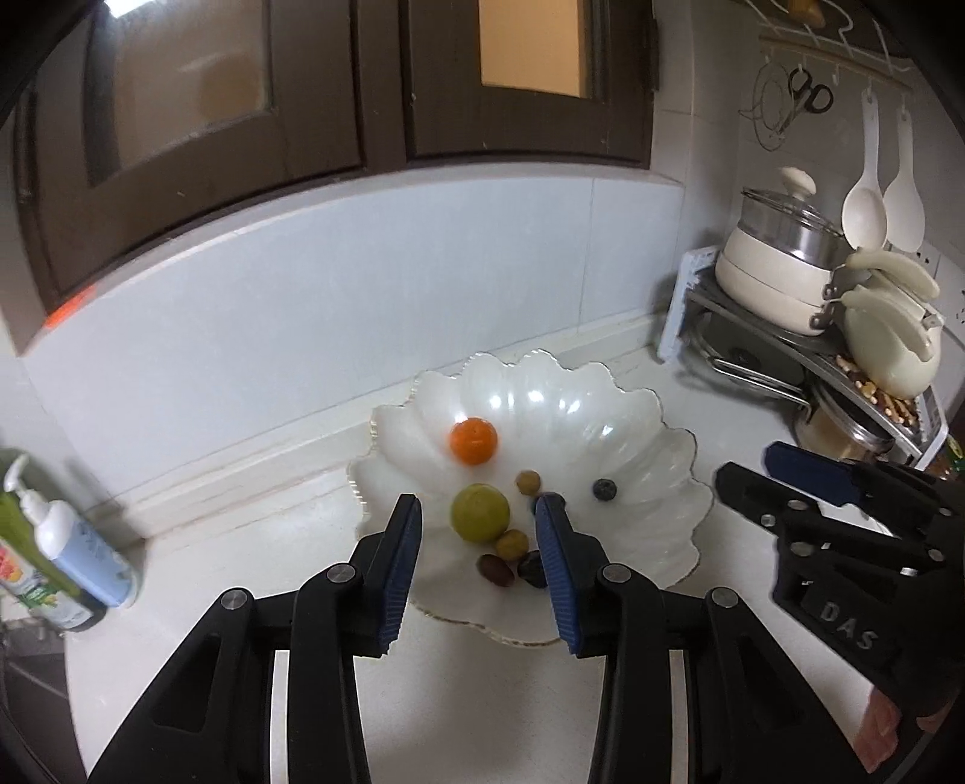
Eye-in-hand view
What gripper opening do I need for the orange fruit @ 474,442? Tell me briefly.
It measures about 1.9 inches.
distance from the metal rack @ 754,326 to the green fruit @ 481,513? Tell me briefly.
Roughly 14.1 inches in a straight line.
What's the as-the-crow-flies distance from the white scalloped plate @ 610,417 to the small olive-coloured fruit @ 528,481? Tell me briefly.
Around 4.2 inches.
